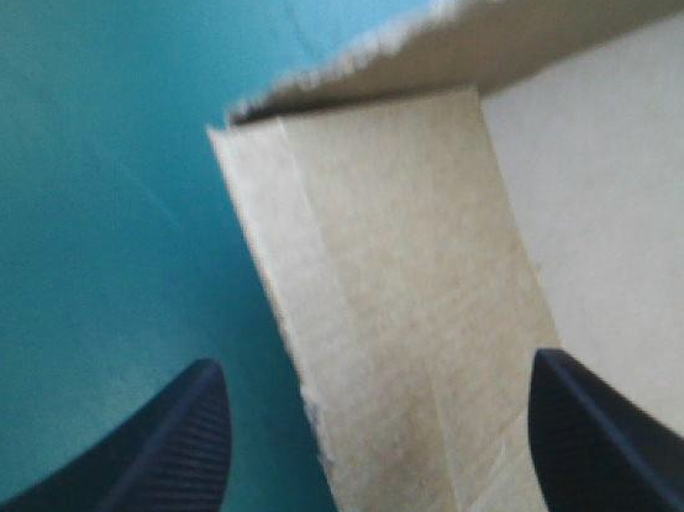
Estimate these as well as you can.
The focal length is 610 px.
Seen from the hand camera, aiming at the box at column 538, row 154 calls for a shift up.
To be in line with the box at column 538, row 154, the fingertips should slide 6 cm to the right.
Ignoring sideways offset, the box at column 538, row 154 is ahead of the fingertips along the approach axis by 13 cm.
